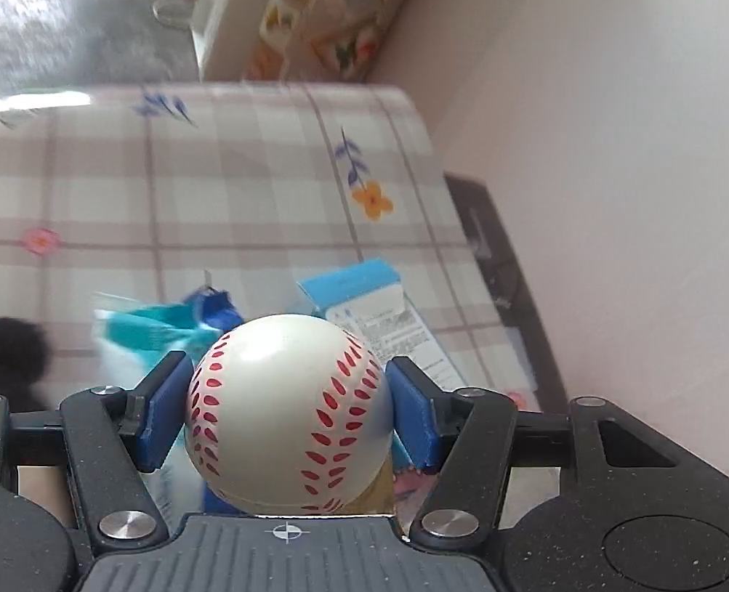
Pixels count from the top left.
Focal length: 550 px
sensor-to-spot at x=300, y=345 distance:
4.8 inches.
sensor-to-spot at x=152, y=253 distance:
12.3 inches.
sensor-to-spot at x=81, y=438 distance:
3.0 inches.
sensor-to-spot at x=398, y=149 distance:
17.8 inches.
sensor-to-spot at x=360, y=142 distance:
17.2 inches.
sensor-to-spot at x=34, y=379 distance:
7.3 inches.
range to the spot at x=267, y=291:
13.2 inches.
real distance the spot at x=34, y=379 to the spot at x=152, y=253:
5.6 inches.
